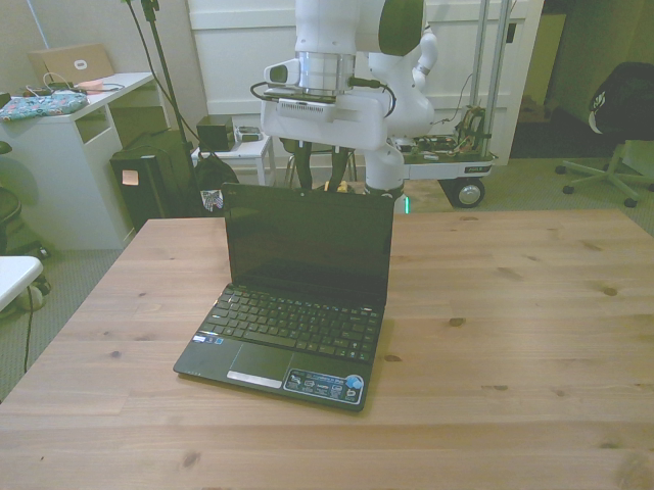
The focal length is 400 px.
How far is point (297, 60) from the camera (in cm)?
54.6
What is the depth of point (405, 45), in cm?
58.7
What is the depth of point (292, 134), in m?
0.614
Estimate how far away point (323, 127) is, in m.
0.590
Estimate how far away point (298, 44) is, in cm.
54.0
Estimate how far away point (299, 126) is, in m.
0.604
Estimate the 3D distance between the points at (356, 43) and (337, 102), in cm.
11.0
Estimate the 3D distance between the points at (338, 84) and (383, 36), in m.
0.109
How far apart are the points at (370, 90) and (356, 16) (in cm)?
9.4
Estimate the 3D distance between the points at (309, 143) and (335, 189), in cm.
8.4
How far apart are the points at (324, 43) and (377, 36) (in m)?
0.105
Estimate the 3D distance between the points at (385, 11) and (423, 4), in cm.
5.9
